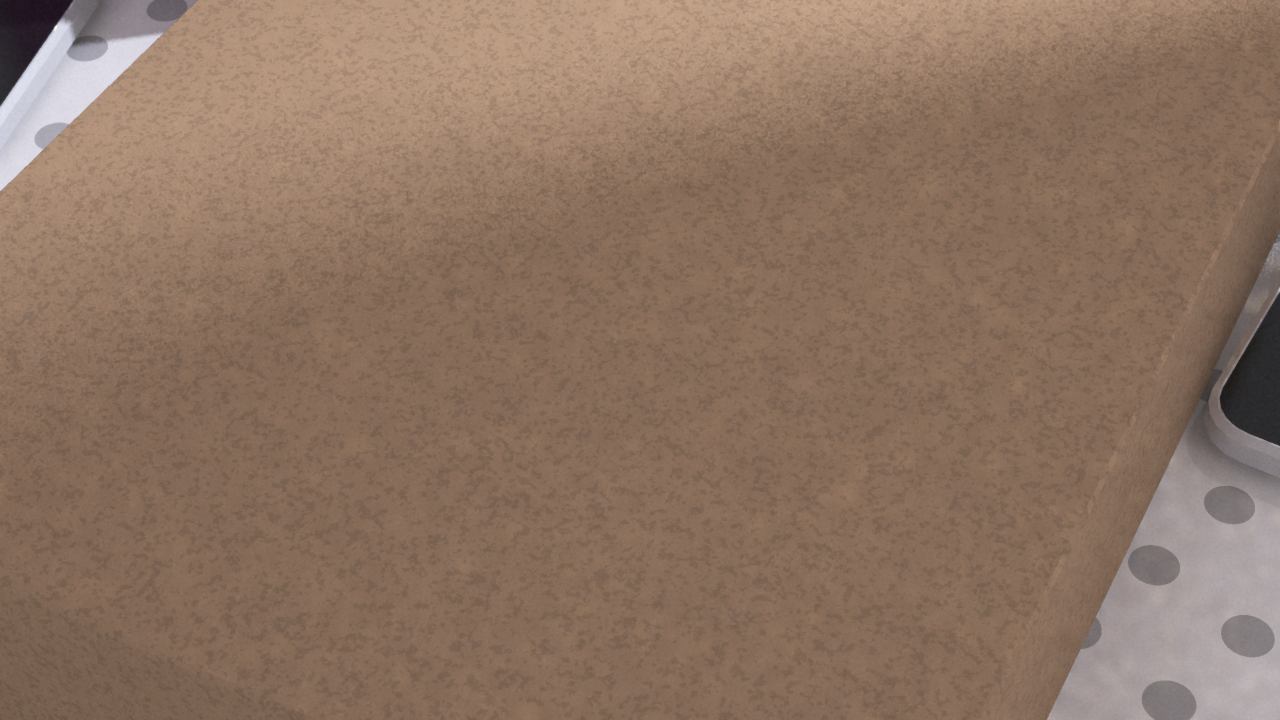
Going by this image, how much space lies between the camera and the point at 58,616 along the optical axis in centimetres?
38.1

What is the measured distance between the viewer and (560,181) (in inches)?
17.69

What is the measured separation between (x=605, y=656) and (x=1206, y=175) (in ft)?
0.519

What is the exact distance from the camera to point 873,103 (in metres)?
0.464

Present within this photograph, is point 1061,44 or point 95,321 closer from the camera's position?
point 95,321

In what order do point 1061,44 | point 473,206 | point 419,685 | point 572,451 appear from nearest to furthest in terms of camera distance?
point 419,685, point 572,451, point 473,206, point 1061,44

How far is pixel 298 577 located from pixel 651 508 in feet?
0.193

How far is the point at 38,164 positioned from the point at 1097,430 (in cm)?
20.5

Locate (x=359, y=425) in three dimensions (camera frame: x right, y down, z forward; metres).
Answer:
(-0.048, 0.011, 0.407)

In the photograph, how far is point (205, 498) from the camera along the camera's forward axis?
1.298 ft

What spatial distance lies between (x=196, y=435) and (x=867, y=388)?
0.116m

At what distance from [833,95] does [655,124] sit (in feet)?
0.118

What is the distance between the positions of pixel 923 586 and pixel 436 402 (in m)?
0.090

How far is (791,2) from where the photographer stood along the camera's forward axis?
19.15 inches

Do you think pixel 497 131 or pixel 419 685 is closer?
pixel 419 685

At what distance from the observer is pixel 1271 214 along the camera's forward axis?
495 millimetres

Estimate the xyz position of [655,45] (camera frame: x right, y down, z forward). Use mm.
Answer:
(3, -63, 477)

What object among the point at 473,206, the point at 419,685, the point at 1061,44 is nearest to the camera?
the point at 419,685

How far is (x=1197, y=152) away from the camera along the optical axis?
45.3 cm

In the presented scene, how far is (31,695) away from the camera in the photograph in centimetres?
40.7

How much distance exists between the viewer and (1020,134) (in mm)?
457

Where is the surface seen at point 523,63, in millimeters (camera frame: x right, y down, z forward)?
(-23, -59, 474)
